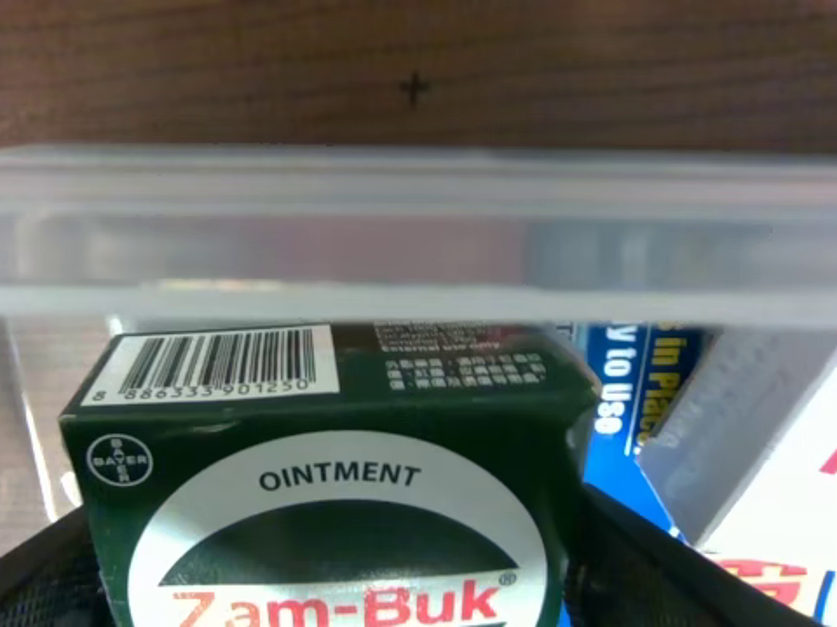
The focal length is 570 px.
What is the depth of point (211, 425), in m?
0.066
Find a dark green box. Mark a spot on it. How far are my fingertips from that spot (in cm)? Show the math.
Where the fingertips would meet: at (332, 514), depth ≈ 9.5 cm
Dark green box: at (326, 467), depth ≈ 6.8 cm
Ahead = object depth − fingertip depth = 6.8 − 9.5 = -2.7 cm
Right of the fingertips ≈ 0.0 cm
Down from the fingertips ≈ -1.5 cm
Total distance = √(ahead² + right² + down²) = √((-2.7)² + 0.0² + (-1.5)²) = 3.1 cm
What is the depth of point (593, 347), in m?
0.103
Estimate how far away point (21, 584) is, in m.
0.063
